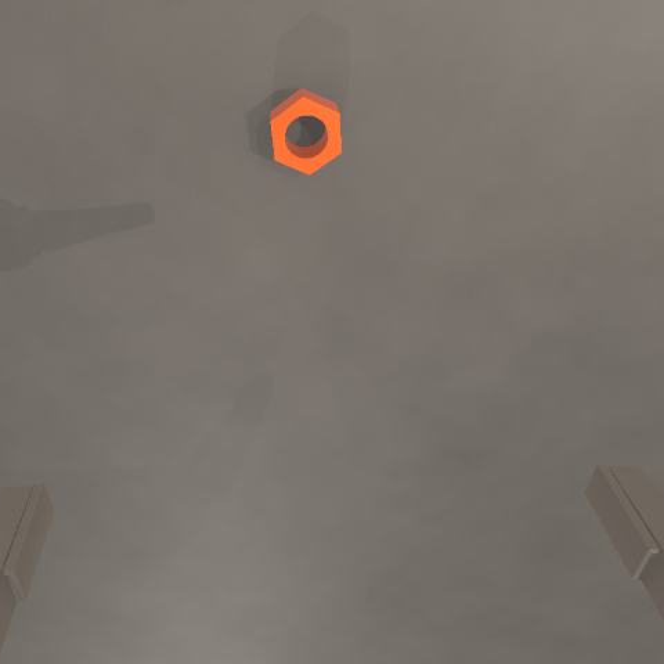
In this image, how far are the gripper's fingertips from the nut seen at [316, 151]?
I estimate 15.5 centimeters.
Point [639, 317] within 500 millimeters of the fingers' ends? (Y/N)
Y
